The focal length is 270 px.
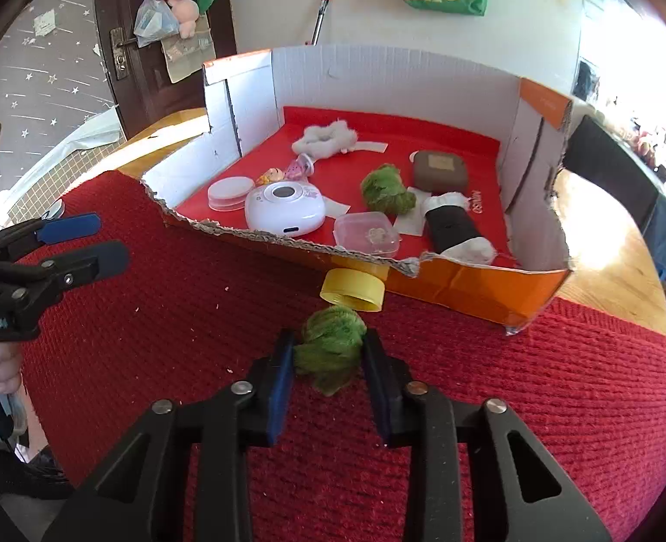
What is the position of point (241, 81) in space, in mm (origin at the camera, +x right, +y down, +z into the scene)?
(-91, -192, 206)

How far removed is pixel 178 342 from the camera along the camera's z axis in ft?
0.423

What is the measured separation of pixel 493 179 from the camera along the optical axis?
0.672 ft

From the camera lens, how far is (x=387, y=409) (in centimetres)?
7.1

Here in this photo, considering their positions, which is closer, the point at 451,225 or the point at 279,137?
the point at 451,225

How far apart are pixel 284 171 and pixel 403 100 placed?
0.461 ft

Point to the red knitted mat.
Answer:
(178, 330)

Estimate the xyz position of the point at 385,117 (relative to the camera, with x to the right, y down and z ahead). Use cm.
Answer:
(5.5, -15.8, 23.8)

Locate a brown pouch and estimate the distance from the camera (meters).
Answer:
(439, 170), 0.186 meters

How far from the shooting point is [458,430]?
0.063 meters

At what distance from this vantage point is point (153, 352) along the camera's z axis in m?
0.125

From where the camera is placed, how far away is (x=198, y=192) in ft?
0.709

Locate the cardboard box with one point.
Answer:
[459,280]

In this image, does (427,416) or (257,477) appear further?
(257,477)

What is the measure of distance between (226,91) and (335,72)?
0.362ft

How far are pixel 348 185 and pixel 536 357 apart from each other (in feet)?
0.573

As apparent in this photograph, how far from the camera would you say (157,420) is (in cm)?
5.5

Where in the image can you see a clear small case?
(366, 233)

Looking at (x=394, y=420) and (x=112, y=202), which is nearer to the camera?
(x=394, y=420)

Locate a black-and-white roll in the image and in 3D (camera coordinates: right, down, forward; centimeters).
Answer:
(452, 226), at (6.8, -2.5, 13.9)

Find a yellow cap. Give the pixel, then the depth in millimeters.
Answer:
[353, 289], 113 millimeters

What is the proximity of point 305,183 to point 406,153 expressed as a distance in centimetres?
12.1

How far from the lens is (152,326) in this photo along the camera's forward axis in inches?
5.33
